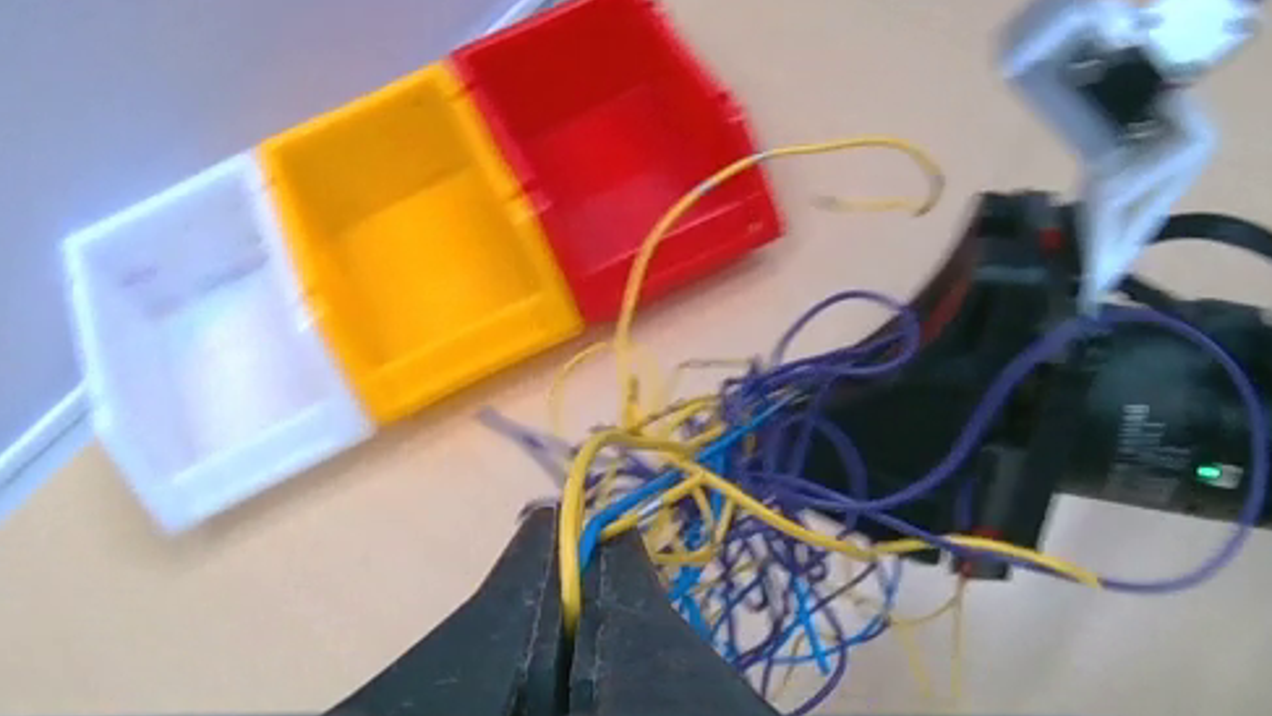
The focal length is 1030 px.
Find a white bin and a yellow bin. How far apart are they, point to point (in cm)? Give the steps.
White bin: at (218, 393), depth ≈ 59.4 cm
Yellow bin: at (416, 241), depth ≈ 62.0 cm
Gap across the image ≈ 14.4 cm
Depth gap = 62.0 - 59.4 = 2.6 cm
Distance = √(gap across the image² + depth gap²) = √(14.4² + 2.6²) = 14.6 cm
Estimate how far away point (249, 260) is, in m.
0.625
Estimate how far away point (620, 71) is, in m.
0.627
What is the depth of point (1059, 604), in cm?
45.5
